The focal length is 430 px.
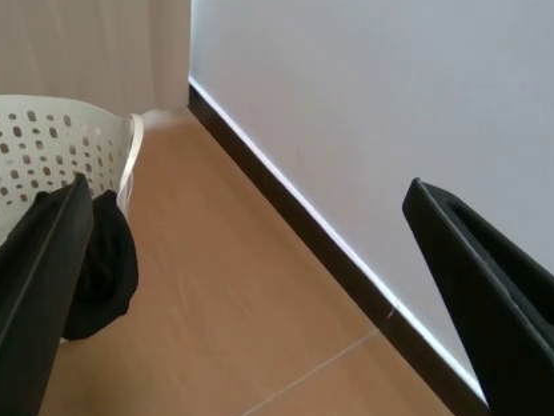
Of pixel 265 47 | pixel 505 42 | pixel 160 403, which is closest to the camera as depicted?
pixel 505 42

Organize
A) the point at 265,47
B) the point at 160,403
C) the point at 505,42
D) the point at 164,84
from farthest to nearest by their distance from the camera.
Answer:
the point at 164,84 → the point at 265,47 → the point at 160,403 → the point at 505,42

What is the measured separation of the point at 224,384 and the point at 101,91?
754 millimetres

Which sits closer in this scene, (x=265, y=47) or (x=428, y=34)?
(x=428, y=34)

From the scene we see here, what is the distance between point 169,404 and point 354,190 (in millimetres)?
501

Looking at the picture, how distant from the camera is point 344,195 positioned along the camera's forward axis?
834 mm

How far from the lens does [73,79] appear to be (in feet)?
3.16

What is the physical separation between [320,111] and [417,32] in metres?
0.24

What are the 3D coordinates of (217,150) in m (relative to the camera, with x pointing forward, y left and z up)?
(1.173, 0.164, 0.159)

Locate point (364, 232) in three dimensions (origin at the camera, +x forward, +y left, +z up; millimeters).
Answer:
(827, -159, -46)

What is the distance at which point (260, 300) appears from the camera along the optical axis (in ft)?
2.89

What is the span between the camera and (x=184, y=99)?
1.19 m

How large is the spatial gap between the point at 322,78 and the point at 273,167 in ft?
0.91

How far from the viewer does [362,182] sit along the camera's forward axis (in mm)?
783

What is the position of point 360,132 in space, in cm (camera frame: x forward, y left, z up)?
(74.8, -13.7, 12.6)

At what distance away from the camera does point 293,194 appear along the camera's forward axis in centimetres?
96.6

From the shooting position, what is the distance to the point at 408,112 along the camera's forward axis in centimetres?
65.7

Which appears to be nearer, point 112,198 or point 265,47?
point 112,198

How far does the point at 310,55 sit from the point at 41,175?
1.893 feet

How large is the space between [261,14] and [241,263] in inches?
19.99

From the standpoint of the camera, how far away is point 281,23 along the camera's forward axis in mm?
804

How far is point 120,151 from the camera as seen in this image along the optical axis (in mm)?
719

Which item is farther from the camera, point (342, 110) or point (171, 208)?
point (171, 208)
